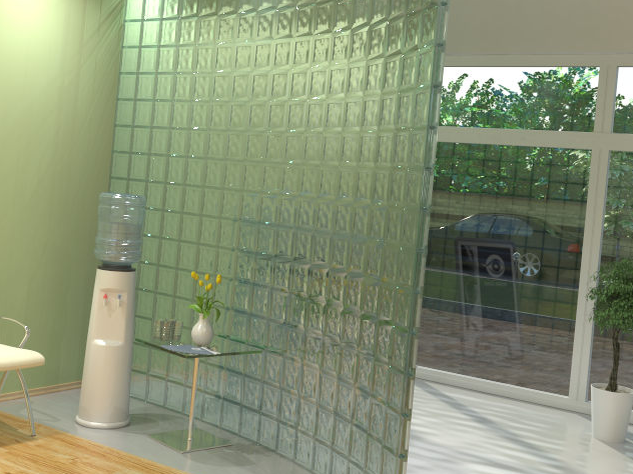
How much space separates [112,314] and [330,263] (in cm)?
155

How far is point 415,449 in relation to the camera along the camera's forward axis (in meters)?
5.93

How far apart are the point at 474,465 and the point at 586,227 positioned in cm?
263

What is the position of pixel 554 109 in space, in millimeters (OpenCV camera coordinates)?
(2047, -1099, 7594)

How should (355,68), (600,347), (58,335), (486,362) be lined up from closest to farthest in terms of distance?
1. (355,68)
2. (58,335)
3. (600,347)
4. (486,362)

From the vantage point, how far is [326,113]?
529 cm

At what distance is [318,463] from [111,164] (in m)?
2.89

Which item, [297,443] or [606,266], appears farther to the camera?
[606,266]

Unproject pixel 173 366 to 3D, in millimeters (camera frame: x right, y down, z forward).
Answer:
(-1010, 916, 6339)

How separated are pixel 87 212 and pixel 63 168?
1.34 feet

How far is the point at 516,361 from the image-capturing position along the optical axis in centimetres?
778

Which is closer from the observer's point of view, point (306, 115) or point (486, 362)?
point (306, 115)

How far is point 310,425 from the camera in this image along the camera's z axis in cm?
528

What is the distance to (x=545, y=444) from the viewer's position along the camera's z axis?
20.8ft

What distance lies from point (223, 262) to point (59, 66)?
6.05ft

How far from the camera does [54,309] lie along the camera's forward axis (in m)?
6.48

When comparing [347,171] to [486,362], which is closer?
[347,171]

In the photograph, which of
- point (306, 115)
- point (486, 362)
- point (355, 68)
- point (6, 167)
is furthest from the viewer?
point (486, 362)

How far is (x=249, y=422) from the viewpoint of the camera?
578 cm

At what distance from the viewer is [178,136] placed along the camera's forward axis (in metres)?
6.36

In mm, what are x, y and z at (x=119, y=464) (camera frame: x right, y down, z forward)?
(-1112, 1286, 5086)

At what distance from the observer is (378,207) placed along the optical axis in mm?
4740

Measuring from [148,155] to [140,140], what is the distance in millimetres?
149
